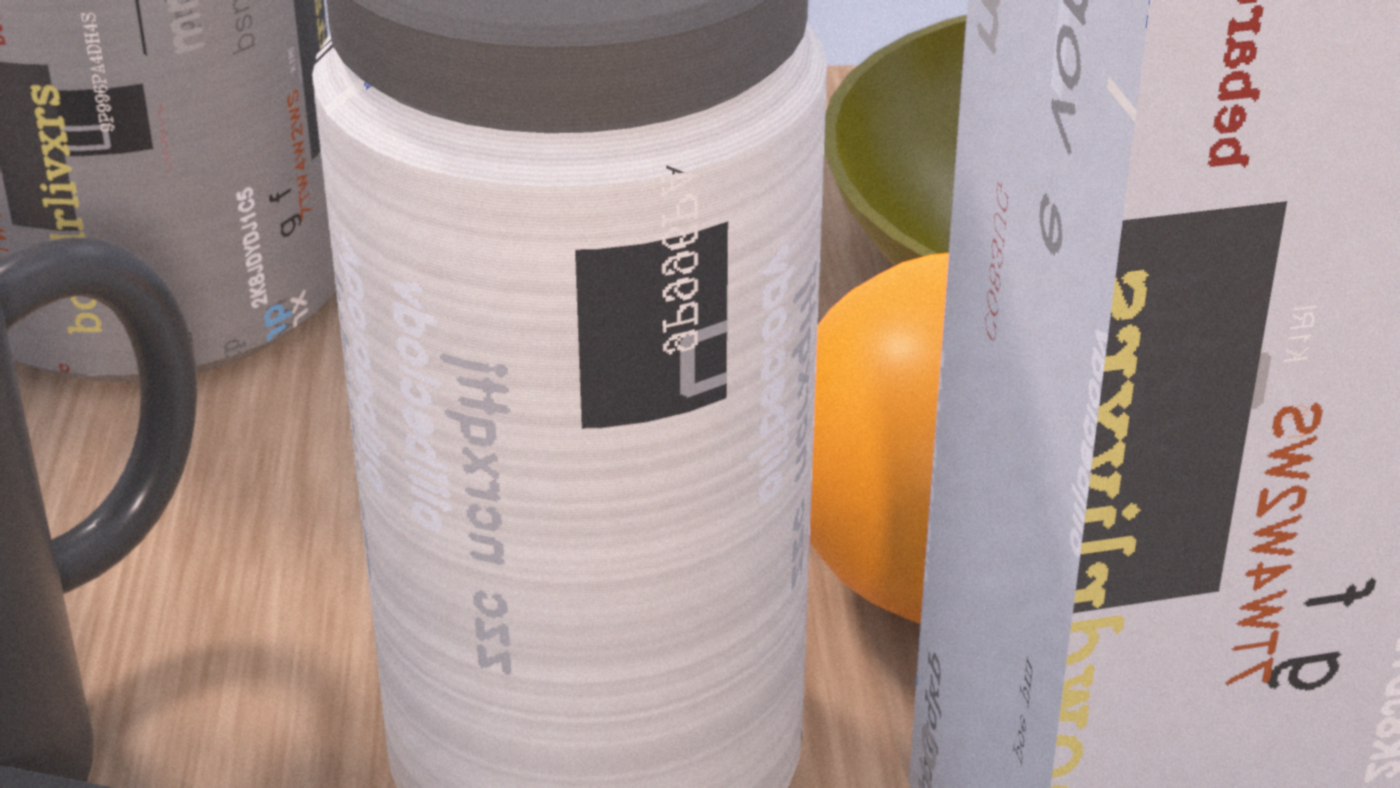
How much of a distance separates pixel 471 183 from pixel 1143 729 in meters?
0.115

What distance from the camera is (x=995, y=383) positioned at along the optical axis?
0.303 m

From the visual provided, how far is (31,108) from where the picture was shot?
43.2 centimetres

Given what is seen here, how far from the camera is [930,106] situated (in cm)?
53.4

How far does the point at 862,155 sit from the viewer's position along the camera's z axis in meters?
0.507

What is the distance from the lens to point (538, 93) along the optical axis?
27.4 centimetres

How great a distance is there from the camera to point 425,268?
292 millimetres

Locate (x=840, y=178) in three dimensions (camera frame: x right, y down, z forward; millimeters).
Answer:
(30, -46, 476)

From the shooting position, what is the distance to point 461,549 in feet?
1.041

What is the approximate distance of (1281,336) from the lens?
0.869 feet

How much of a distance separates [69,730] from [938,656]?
0.144m

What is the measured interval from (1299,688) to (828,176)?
0.884 feet

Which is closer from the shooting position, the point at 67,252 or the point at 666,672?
the point at 666,672

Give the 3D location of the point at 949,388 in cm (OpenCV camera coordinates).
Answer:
(3.6, -0.1, 32.5)

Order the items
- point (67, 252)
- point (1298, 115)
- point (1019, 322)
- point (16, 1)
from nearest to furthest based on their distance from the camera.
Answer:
point (1298, 115), point (1019, 322), point (67, 252), point (16, 1)

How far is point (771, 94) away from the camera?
0.958ft

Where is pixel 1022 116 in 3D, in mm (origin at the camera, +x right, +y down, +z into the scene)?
(40, -35, 279)

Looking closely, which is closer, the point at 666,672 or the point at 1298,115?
the point at 1298,115

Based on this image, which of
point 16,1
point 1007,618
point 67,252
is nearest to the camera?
point 1007,618

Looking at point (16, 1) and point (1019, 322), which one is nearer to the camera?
point (1019, 322)

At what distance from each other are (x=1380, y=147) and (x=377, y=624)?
17.3cm

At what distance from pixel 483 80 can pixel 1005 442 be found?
0.086 m
